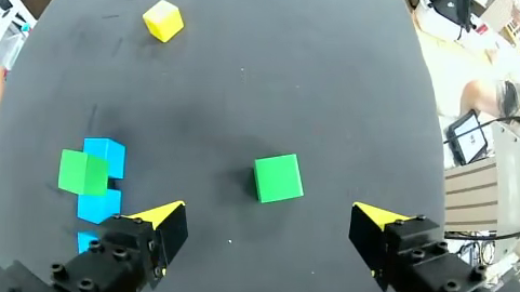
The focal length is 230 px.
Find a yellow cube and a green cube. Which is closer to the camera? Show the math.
Yellow cube: at (162, 17), depth ~ 19.6 cm
Green cube: at (277, 176), depth ~ 15.2 cm
Comparison: 15.2 < 19.6
Closer: green cube
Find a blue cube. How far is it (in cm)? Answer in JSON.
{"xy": [102, 147], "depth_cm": 15.0}
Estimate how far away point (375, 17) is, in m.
0.257
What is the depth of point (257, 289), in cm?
14.8
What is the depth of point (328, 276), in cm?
15.4
